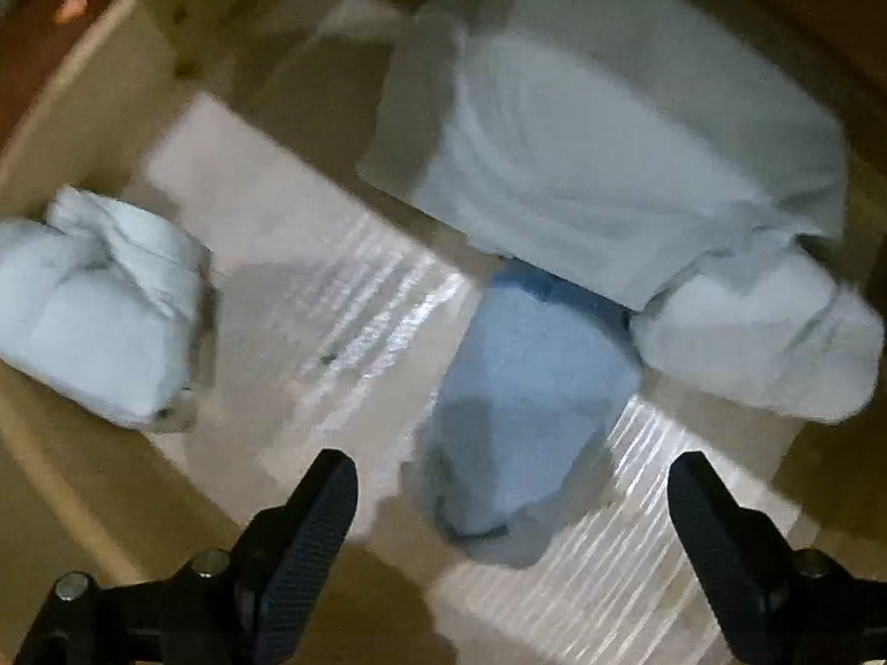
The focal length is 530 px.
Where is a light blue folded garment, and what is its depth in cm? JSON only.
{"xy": [529, 399], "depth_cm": 16.4}
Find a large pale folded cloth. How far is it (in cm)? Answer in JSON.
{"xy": [606, 133], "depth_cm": 13.9}
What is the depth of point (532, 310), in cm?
16.4
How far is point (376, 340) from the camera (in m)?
0.190
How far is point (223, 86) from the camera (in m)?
0.198
